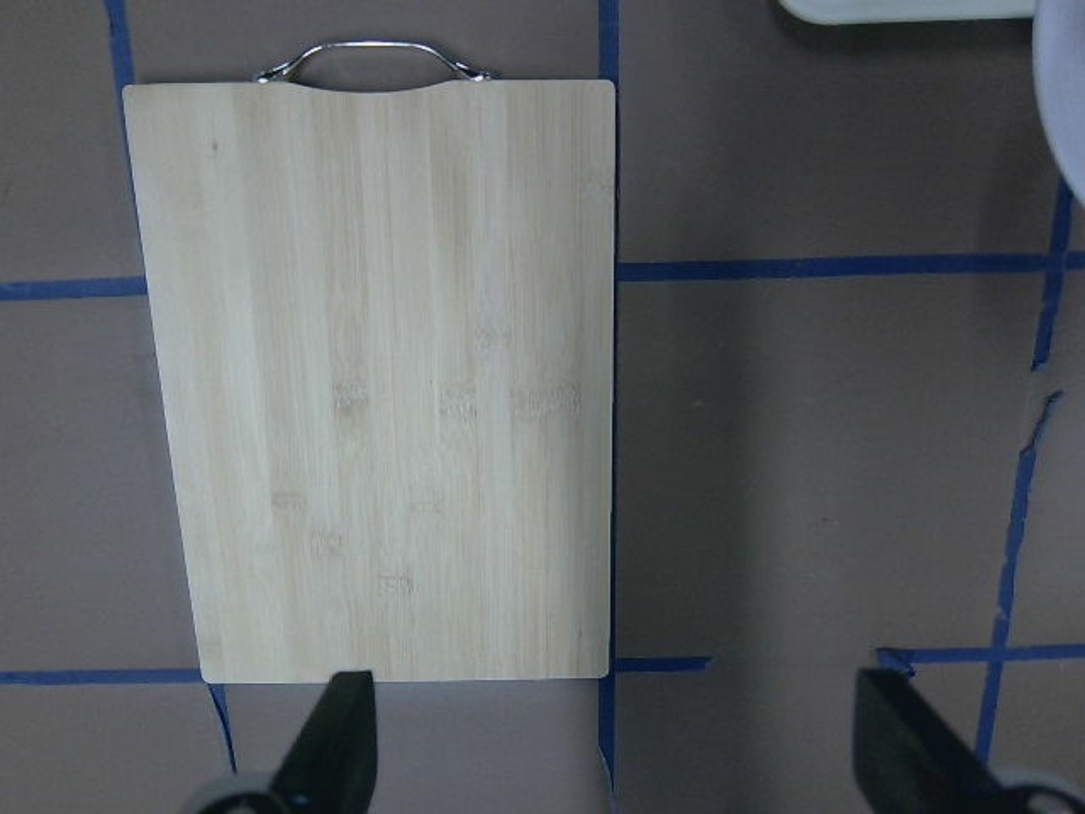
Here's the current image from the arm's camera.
Give your best guess for how wide the board is.
Answer: 24.1 centimetres.
Tell me how far into the scene the board sits, measured from the camera.
Answer: 40.4 centimetres.
